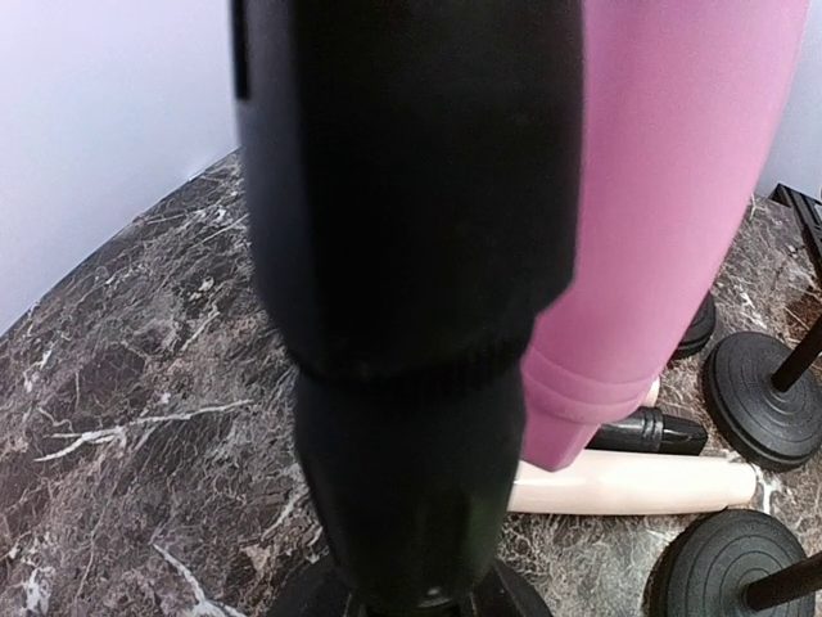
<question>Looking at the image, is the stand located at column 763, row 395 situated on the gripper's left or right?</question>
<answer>Right, judging by the image.</answer>
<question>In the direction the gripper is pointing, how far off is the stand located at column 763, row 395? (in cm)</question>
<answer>11.6 centimetres along the approach axis.</answer>
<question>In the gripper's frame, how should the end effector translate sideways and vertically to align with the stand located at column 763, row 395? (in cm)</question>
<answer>Move 23.6 centimetres to the right and 5.3 centimetres down.</answer>
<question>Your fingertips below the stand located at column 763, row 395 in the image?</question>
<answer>Yes.</answer>
